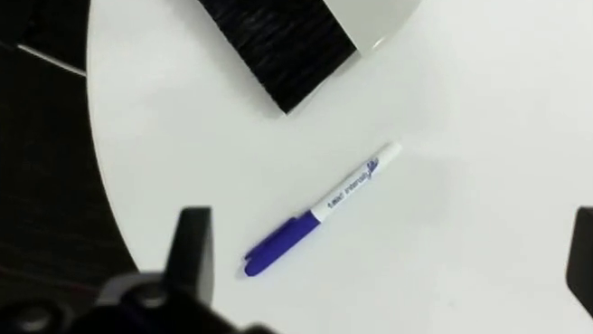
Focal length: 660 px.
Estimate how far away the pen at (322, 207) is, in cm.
45.0
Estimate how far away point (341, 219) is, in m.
0.462
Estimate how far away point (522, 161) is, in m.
0.460
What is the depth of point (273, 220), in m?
0.457
